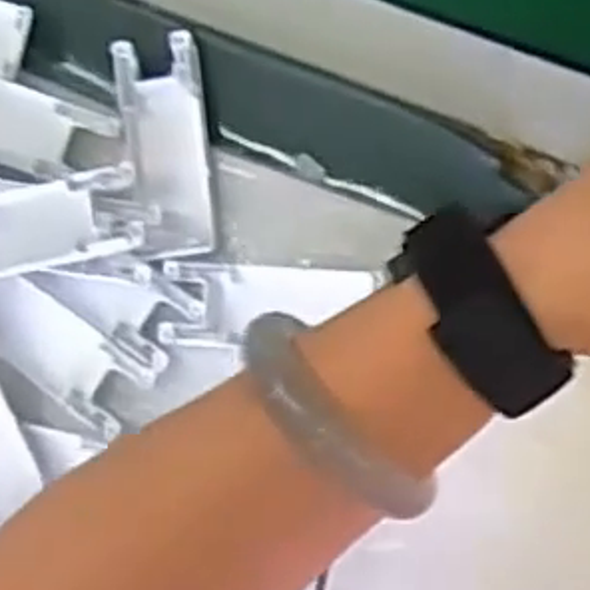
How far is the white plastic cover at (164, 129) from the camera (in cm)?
53.6
